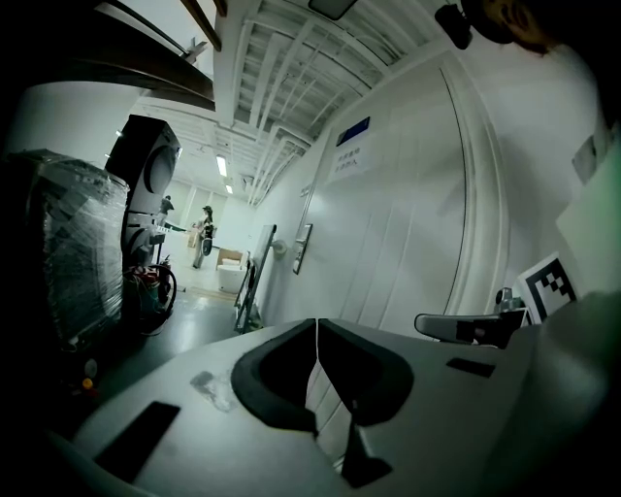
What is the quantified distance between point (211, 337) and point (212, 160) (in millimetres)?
4035

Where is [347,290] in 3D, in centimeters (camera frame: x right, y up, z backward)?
(13.2, -16.5, -53.2)

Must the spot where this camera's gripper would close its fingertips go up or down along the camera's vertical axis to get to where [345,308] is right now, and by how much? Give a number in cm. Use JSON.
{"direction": "down", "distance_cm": 17.4}

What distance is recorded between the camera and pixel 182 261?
118.42 inches

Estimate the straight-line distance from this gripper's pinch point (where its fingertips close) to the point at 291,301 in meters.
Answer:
0.833

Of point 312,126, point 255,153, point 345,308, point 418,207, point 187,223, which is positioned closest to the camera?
point 418,207

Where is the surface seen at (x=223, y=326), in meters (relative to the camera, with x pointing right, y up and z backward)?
(-0.868, -0.780, -1.203)

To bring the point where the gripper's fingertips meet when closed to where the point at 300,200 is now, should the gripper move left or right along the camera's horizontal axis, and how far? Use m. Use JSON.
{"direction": "left", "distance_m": 0.123}

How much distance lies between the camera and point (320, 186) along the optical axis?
3.102 ft

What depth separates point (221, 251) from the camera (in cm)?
333.0

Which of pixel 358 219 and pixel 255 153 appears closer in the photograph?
pixel 358 219

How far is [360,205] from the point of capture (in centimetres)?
59.0

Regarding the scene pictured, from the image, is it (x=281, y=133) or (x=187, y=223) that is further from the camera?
(x=187, y=223)

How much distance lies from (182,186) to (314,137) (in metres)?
5.912

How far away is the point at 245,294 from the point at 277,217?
1051mm

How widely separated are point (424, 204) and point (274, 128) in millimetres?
1813

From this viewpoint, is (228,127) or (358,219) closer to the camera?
(358,219)

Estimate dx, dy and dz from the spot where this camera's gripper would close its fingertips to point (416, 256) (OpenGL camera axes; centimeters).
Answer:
(27.8, 2.6, -24.4)

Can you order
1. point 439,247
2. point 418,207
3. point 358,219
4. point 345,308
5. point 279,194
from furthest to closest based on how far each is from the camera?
1. point 279,194
2. point 358,219
3. point 345,308
4. point 418,207
5. point 439,247

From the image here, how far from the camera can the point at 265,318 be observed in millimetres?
1251

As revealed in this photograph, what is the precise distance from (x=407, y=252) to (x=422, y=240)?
0.186 ft

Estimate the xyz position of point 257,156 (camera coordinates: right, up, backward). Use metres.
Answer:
(-1.161, 1.908, -2.712)

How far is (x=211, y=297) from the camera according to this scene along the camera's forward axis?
5.613 feet

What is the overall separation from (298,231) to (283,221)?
0.582 m

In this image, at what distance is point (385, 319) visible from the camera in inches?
14.87

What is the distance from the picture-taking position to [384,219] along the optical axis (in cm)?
47.3

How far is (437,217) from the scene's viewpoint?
32.4cm
